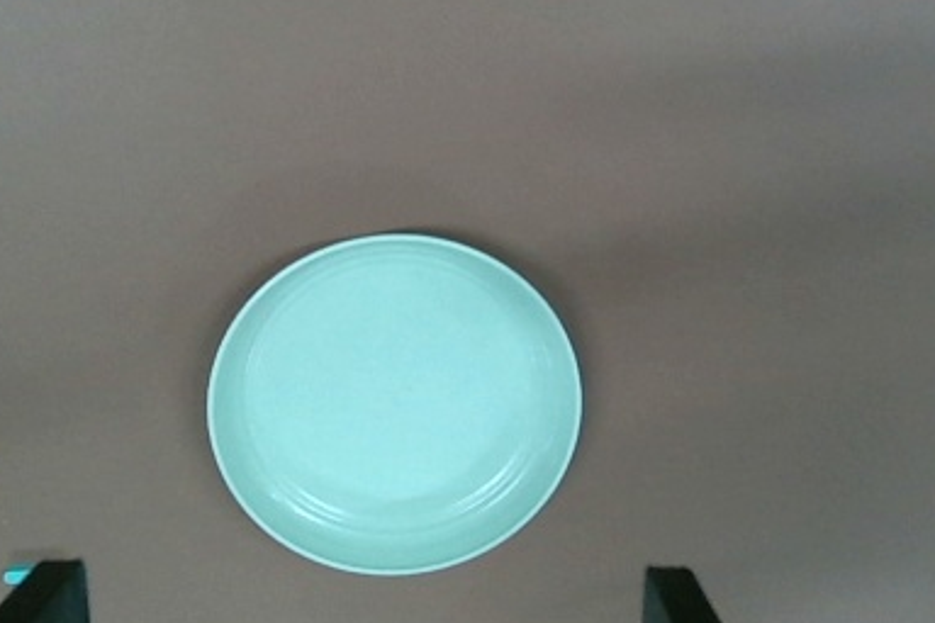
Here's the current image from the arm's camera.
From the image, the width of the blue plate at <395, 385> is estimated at 20cm.
